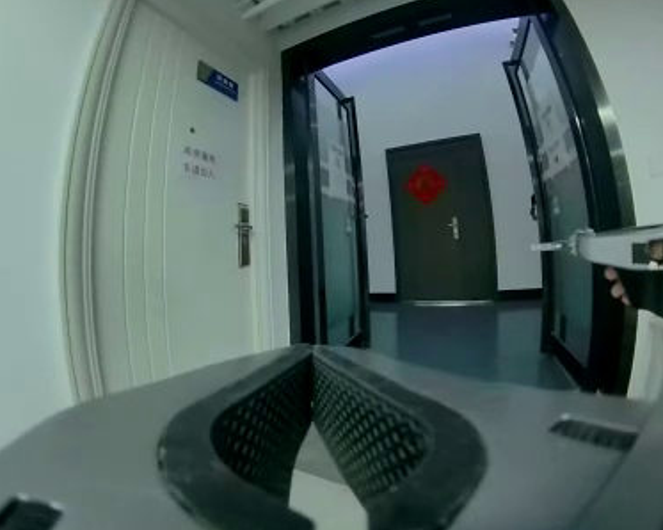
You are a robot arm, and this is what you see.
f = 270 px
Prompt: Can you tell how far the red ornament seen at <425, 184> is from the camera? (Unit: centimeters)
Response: roughly 375.4 centimeters

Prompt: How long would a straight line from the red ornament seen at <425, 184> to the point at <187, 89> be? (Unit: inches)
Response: roughly 137.7 inches

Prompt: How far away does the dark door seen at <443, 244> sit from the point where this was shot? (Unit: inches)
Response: roughly 147.6 inches

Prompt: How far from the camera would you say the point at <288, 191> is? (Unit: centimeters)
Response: roughly 166.0 centimeters

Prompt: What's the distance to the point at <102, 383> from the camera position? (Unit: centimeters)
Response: roughly 71.2 centimeters

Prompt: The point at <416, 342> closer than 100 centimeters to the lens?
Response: no

